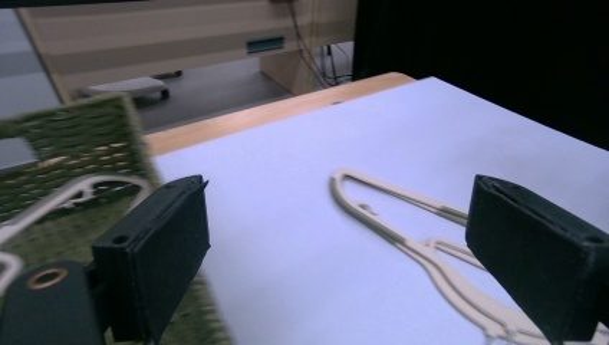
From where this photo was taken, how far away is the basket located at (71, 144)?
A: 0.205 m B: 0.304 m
B

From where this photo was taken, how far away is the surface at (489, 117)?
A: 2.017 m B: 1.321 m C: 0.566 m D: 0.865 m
C

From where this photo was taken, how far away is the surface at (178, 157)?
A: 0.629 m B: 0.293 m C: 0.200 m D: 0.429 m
D

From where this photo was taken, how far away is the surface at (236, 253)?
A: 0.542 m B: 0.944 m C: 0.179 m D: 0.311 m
D

